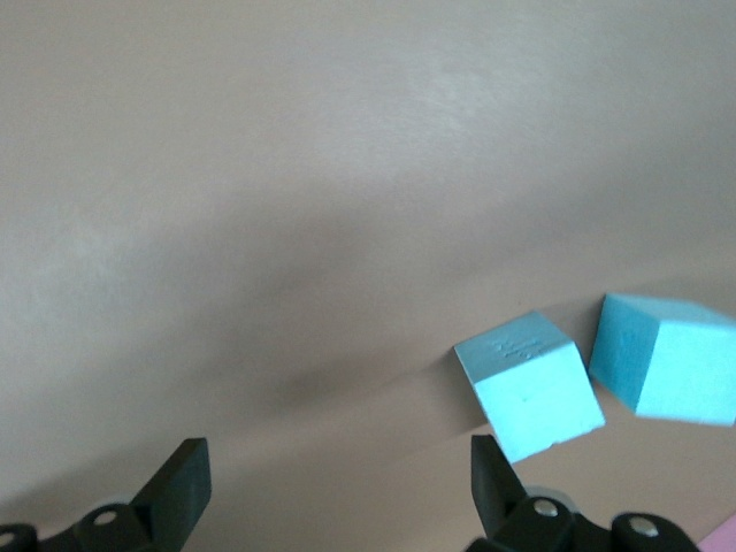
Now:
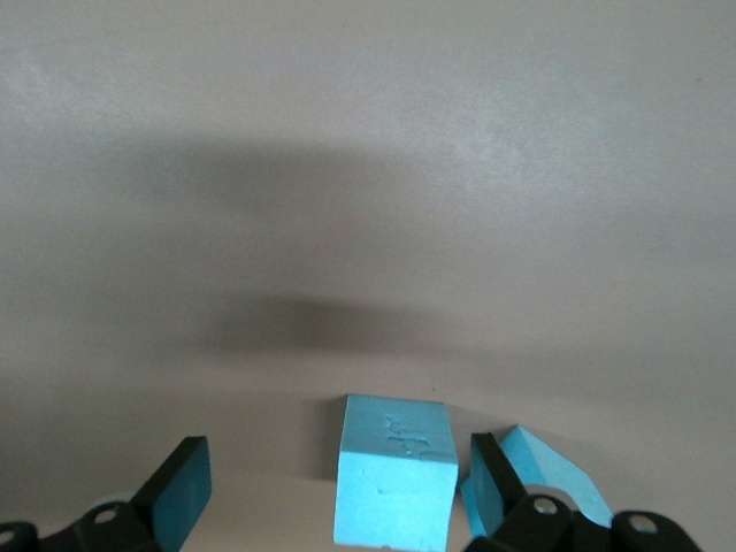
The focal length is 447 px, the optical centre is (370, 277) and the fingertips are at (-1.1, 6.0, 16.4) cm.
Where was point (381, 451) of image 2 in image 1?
[505, 367]
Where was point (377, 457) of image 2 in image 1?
[505, 372]
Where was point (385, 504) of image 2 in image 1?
[534, 407]
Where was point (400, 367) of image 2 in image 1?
[483, 299]
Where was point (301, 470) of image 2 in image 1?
[450, 428]
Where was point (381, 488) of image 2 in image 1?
[523, 396]
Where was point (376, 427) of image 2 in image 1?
[491, 354]
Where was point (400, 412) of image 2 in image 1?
[503, 334]
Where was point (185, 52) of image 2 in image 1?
[186, 153]
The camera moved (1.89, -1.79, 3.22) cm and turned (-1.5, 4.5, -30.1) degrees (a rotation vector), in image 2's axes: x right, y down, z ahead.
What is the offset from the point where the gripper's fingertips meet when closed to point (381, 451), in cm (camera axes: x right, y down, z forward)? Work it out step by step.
Same point in image 1: (505, 367)
Lens distortion: small
Corrected for the turn = (505, 367) rotated by (1.5, -4.5, 30.1) degrees = (410, 399)
Disparity in y = 399 - 451 = -52 px
Pixels from centre = 399 - 277 = 122 px
Depth = (focal length * move down - pixels from centre * move ahead) / disparity = (447 * (-1.79) - 122 * 3.22) / (-52) = (-800.13 - 392.84) / (-52) = -1192.97 / (-52) = 22.9 cm
Right of the camera = (x - centre x) * depth / focal length = (381 - 370) * 22.9 / 447 = 0.6 cm
Down from the camera = (y - centre y) * depth / focal length = (451 - 277) * 22.9 / 447 = 8.9 cm
From the fingertips = (right, down, depth) - fingertips = (0.6, 8.9, 22.9) - (-1.1, 6.0, 16.4) = (1.7, 2.9, 6.5) cm
Would closing now pinch that exact spot? no
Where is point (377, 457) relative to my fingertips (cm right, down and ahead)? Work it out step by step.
Same point in image 1: (505, 372)
Lens distortion: small
Corrected for the turn = (505, 372) rotated by (1.5, -4.5, 30.1) degrees = (407, 404)
Disparity in y = 404 - 457 = -53 px
Pixels from centre = 404 - 277 = 127 px
Depth = (focal length * move down - pixels from centre * move ahead) / disparity = (447 * (-1.79) - 127 * 3.22) / (-53) = (-800.13 - 408.94) / (-53) = -1209.07 / (-53) = 22.8 cm
Right of the camera = (x - centre x) * depth / focal length = (377 - 370) * 22.8 / 447 = 0.4 cm
Down from the camera = (y - centre y) * depth / focal length = (457 - 277) * 22.8 / 447 = 9.2 cm
From the fingertips = (right, down, depth) - fingertips = (0.4, 9.2, 22.8) - (-1.1, 6.0, 16.4) = (1.5, 3.2, 6.4) cm
Would closing now pinch that exact spot? no
